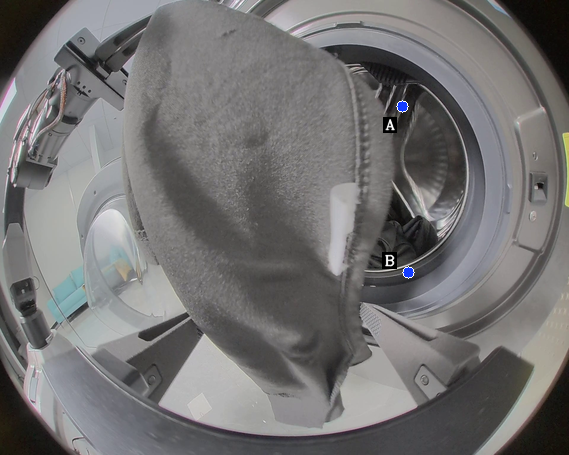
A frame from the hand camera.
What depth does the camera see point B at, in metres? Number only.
0.175
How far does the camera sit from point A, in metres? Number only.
0.231
